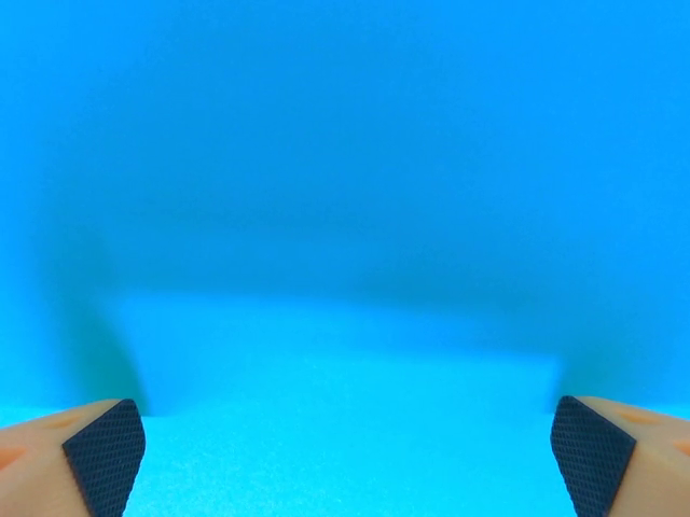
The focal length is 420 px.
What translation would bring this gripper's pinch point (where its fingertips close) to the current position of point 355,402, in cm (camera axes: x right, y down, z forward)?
(0.2, -0.2, 0.5)

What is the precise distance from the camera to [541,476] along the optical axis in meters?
0.107

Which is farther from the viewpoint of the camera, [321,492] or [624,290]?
[321,492]

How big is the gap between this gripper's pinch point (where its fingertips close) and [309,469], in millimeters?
24

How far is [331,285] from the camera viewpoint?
86 millimetres

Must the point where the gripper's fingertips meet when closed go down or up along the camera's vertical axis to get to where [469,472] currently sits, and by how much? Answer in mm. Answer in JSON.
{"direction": "down", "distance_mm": 19}

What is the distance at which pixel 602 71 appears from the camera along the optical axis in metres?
0.070

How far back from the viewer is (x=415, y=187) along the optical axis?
0.255 feet

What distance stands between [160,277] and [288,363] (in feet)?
0.107

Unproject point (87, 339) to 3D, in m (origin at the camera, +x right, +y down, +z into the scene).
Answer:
(-0.055, 0.017, 0.091)

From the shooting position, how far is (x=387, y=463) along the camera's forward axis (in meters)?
0.105

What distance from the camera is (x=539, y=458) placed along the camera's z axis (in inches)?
4.10

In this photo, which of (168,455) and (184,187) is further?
(168,455)

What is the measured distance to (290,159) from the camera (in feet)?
0.249

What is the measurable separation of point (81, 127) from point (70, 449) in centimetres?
5.6

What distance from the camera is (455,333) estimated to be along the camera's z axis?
3.54 inches

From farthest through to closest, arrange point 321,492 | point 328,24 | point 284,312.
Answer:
point 321,492 > point 284,312 > point 328,24

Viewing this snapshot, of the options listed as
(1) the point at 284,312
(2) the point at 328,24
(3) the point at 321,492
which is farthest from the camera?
(3) the point at 321,492

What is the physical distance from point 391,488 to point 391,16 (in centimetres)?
10.6

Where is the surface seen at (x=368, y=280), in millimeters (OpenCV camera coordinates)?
(6, 4, 85)

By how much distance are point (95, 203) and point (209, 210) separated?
0.022 metres

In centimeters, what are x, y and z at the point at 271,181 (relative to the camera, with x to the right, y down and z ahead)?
(-1.3, -1.4, 7.7)

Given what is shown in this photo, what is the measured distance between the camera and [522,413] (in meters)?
0.099

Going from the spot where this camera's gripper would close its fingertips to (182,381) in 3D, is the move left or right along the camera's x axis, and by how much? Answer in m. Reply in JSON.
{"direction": "left", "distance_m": 0.037}

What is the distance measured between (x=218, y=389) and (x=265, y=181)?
0.163 ft
